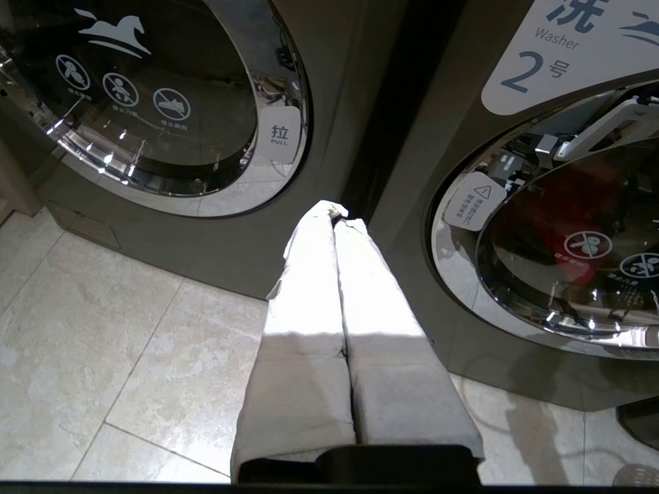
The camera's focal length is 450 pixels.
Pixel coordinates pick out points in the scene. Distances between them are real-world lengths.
distance point (262, 213) to point (172, 256): 383 mm.
point (259, 101) z-depth: 563 mm.
point (533, 213) vs point (511, 75) nearer camera: Point (511, 75).
point (533, 213) → point (259, 101) length: 376 mm.
distance from camera to point (262, 213): 786 mm.
